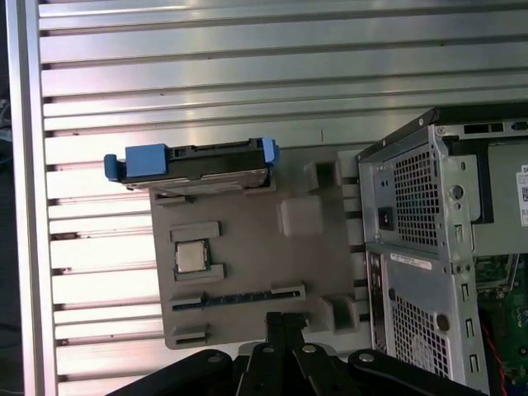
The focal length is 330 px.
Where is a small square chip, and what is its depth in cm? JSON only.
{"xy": [192, 256], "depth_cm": 35.7}
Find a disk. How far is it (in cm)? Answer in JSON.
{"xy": [194, 164], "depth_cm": 22.3}
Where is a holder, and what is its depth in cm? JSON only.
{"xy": [247, 239], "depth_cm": 36.8}
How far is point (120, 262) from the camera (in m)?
0.371
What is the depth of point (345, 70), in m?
0.386
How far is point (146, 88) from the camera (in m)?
0.381
